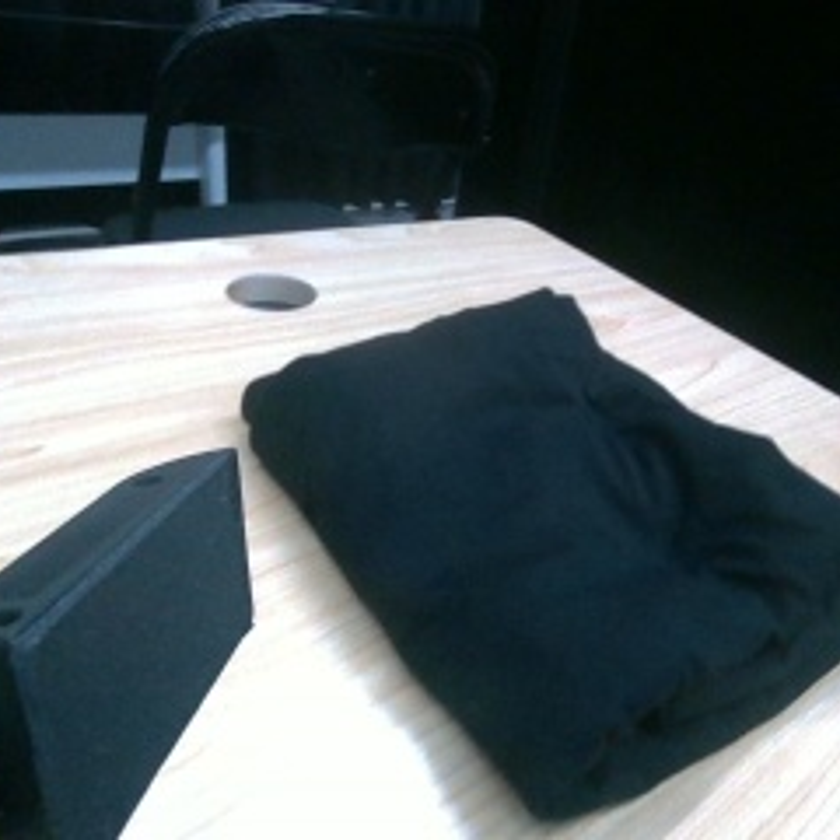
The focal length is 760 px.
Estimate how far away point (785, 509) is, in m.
0.251
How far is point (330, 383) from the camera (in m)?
0.282
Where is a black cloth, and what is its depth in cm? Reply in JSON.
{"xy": [617, 579], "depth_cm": 23.7}
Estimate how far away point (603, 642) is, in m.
0.201
